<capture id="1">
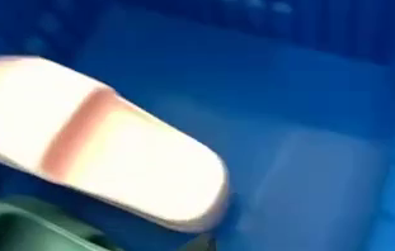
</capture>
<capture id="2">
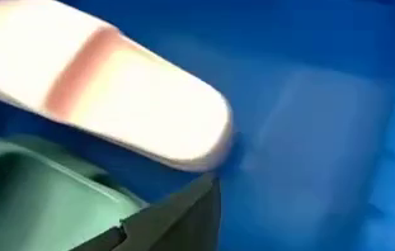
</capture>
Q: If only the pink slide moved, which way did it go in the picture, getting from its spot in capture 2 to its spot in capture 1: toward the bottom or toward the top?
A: toward the bottom
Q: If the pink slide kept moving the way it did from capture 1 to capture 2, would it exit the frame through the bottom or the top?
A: the top
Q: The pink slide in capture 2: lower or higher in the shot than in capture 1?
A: higher
